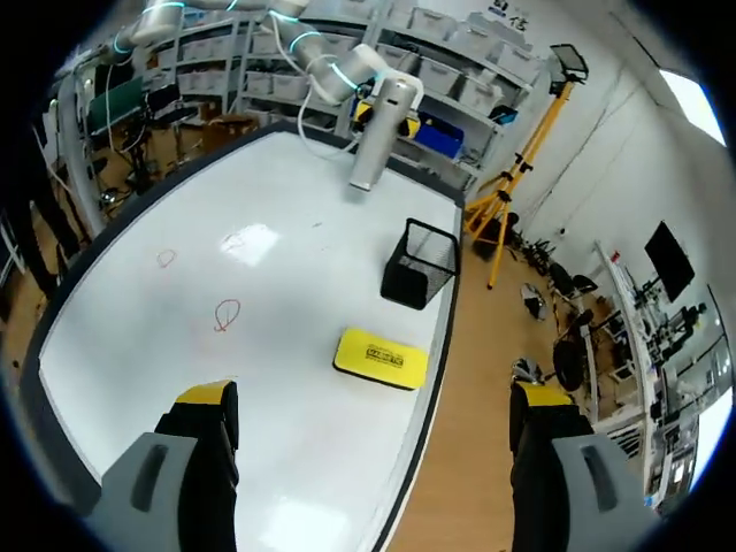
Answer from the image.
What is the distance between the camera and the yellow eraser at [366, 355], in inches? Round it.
~10 inches

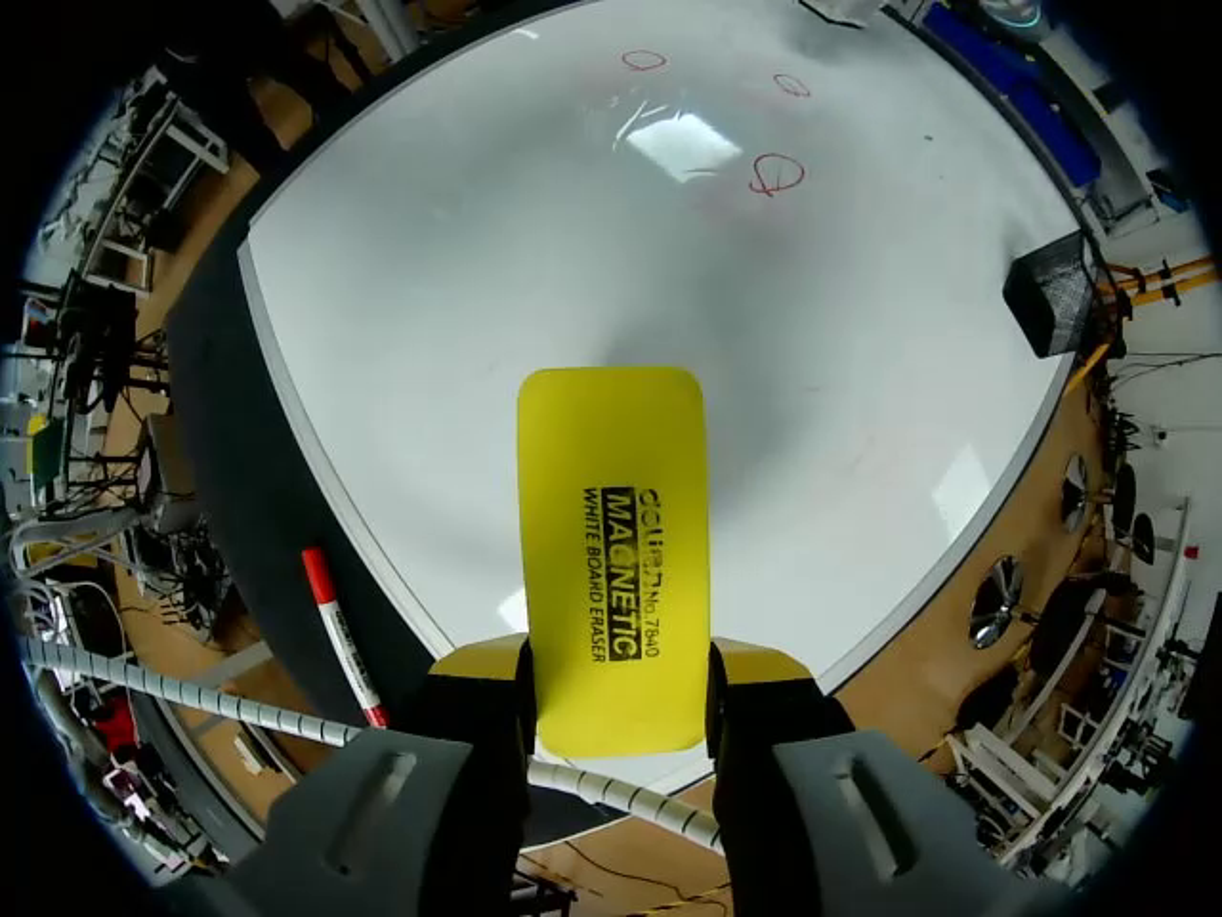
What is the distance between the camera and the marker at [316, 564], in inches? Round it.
~8 inches

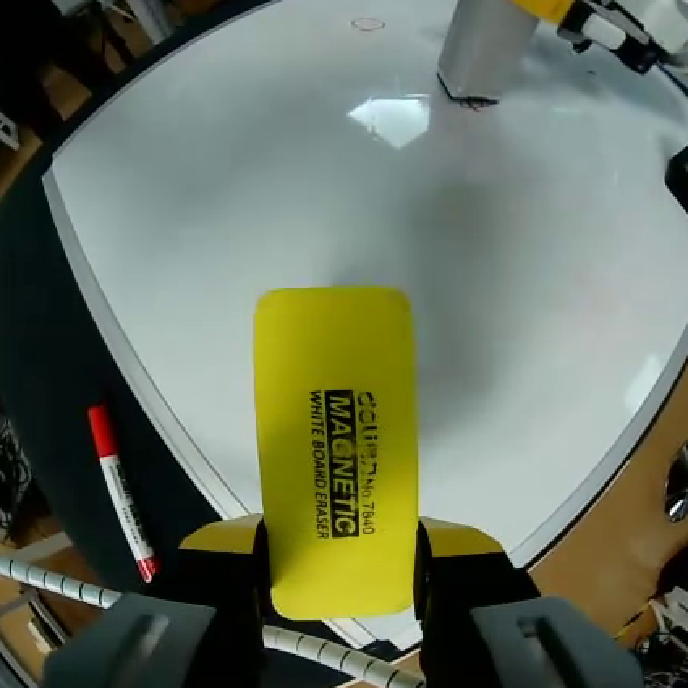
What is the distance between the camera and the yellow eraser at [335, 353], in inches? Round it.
~4 inches

